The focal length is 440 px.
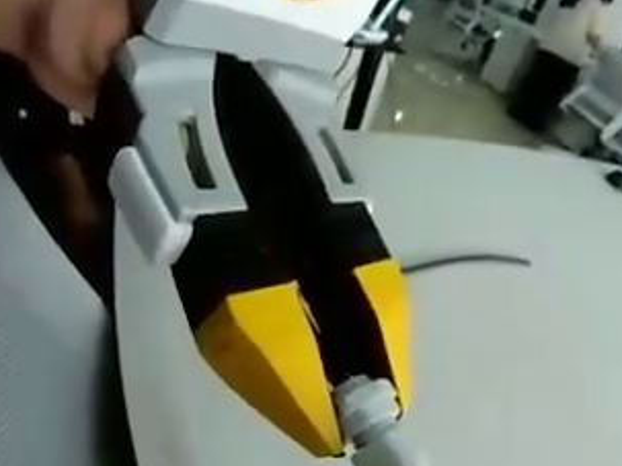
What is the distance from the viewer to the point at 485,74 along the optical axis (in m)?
3.757

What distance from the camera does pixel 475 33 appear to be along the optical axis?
4.028 m

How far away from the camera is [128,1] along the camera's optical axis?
0.125m

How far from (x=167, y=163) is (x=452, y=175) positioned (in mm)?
556

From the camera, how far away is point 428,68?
3.739 m

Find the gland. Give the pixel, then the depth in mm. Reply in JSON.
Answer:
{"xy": [368, 413], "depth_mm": 105}

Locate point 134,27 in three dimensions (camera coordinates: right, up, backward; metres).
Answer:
(-0.061, 0.068, -0.124)

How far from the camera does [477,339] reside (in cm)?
36.5

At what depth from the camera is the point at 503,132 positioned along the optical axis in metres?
2.944

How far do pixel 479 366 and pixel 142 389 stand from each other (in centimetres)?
27.4

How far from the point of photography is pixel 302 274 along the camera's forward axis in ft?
0.427

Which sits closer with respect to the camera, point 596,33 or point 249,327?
point 249,327

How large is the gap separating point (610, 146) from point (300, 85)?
2938 mm

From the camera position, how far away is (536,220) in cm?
56.3

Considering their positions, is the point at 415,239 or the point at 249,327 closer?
the point at 249,327

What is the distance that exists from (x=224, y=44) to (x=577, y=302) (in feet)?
1.574

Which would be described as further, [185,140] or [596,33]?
[596,33]

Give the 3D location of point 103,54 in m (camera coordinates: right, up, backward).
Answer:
(-0.073, 0.062, -0.128)
